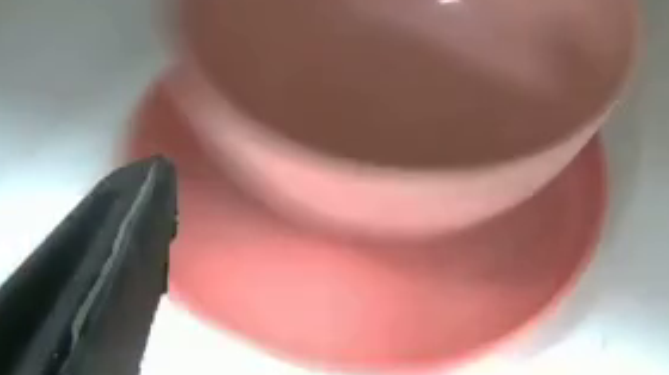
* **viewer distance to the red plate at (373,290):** 27 centimetres
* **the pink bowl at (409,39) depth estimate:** 31 centimetres
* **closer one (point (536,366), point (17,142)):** Point (536,366)
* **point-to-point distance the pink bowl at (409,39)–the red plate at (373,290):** 10 centimetres
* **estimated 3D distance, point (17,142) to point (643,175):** 26 centimetres
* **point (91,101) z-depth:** 34 centimetres
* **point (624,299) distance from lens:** 28 centimetres
